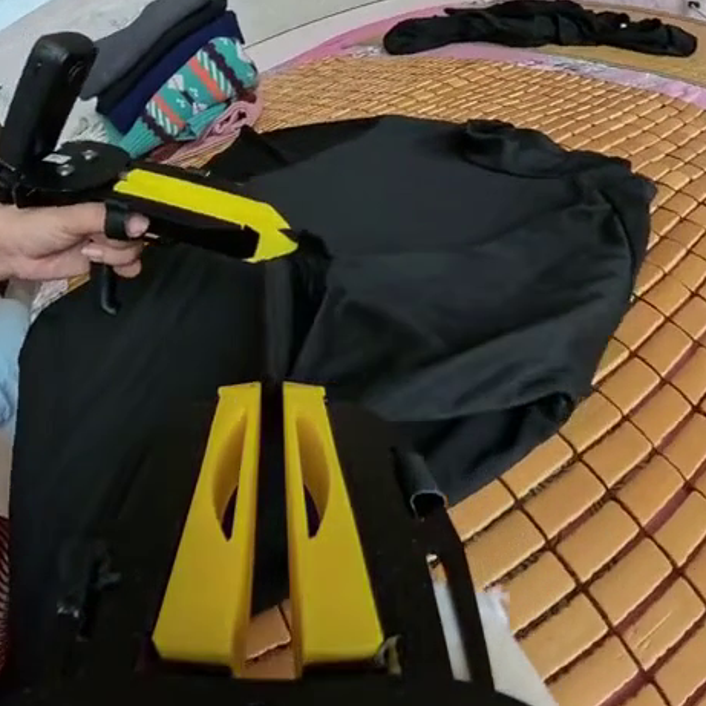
> Give the 3D distance separating the spot at pixel (104, 55) and the spot at pixel (394, 209).
a. 76.9 centimetres
b. 129.9 centimetres
a
> Going by depth from the camera, is the spot at pixel (541, 421) the nearer one relative to the spot at pixel (127, 31)?
a. Yes
b. No
a
> Which is closest to the camera between the spot at pixel (32, 386) and the spot at pixel (300, 43)?
a. the spot at pixel (300, 43)
b. the spot at pixel (32, 386)
b
> How far does the spot at pixel (104, 55) lie from the point of view of this shot?
a. 67.9 centimetres
b. 41.8 centimetres
a
> How far is the spot at pixel (394, 209) from where the picture was taken?
a. 59.5 centimetres
b. 42.0 centimetres
c. 29.7 centimetres
d. 84.2 centimetres
b
